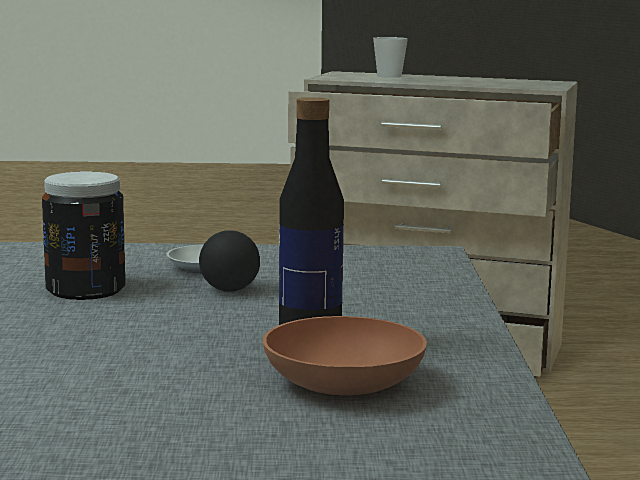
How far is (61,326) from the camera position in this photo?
3.883 ft

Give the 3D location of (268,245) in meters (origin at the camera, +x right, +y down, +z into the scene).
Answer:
(-0.065, 0.007, 1.526)

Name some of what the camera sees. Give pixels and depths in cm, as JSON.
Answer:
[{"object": "bowl", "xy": [344, 349], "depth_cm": 108.5}, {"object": "jar", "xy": [83, 235], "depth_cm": 125.4}]

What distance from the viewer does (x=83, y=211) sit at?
4.095ft

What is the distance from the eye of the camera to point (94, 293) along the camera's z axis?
1271 mm

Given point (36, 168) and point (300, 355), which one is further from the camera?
point (36, 168)

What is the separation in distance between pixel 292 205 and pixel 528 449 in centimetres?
32.4

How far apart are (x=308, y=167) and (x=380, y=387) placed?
0.731ft

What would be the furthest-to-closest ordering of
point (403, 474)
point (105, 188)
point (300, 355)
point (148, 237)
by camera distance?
point (148, 237)
point (105, 188)
point (300, 355)
point (403, 474)

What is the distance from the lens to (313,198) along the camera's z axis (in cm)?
108.9

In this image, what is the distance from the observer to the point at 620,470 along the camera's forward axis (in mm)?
2355

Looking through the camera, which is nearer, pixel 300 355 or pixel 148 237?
pixel 300 355

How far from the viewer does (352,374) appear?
3.160 ft

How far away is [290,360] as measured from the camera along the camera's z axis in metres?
0.977

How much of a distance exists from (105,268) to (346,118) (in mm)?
1546

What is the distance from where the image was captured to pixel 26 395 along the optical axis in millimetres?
998

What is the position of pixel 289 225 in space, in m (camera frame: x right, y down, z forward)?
(-0.028, -0.013, 1.100)

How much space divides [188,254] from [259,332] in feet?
0.941
